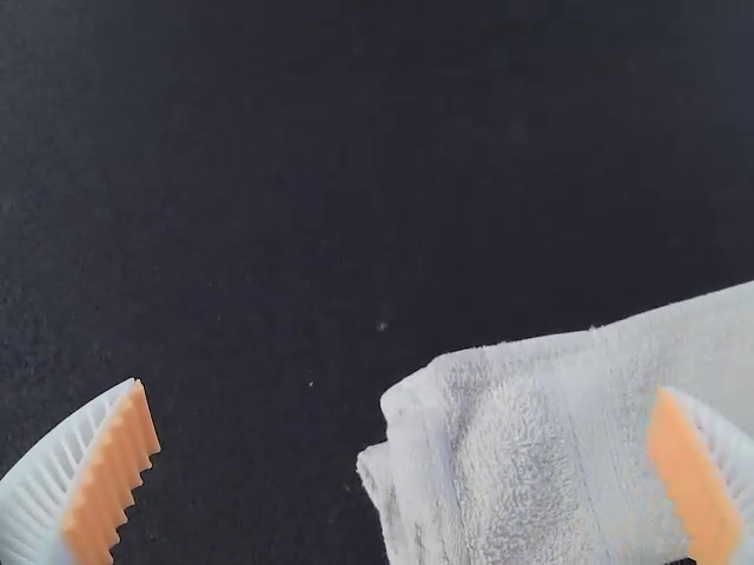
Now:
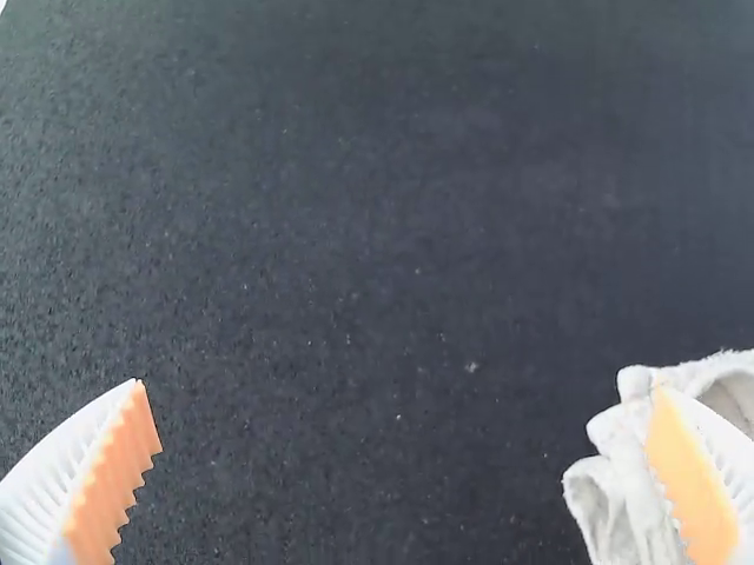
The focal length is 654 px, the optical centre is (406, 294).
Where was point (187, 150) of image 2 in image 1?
[95, 145]
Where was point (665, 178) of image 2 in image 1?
[579, 117]
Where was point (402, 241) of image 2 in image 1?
[305, 210]
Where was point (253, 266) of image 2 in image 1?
[162, 253]
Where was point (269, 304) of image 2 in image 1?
[179, 288]
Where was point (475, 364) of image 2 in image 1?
[384, 324]
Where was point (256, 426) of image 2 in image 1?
[176, 412]
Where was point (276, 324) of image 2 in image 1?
[187, 308]
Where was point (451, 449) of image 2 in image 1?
[369, 416]
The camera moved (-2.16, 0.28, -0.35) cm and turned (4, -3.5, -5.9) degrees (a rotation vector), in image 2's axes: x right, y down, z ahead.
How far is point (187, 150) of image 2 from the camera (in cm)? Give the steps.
In image 1: (95, 145)
Lens distortion: too large to triangulate
Depth ≈ 29.6 cm
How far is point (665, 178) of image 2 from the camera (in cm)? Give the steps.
In image 1: (579, 117)
Lens distortion: too large to triangulate
Depth ≈ 31.6 cm
